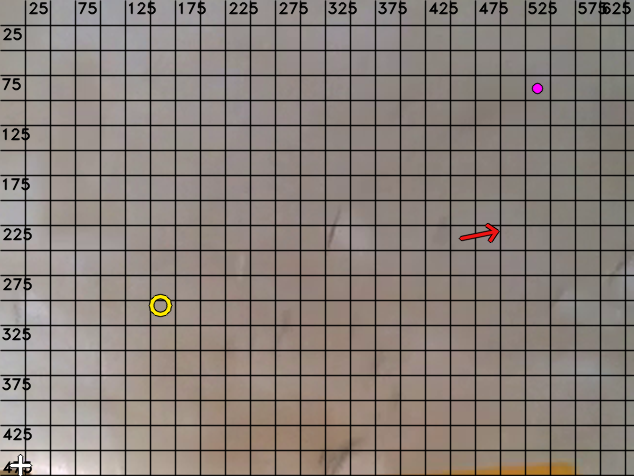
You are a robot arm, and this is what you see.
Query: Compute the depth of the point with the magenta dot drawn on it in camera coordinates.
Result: 12.4 cm
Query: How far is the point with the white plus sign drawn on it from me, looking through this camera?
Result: 13.1 cm
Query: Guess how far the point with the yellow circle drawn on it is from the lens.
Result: 12.8 cm
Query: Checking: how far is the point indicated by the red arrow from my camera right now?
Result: 12.6 cm
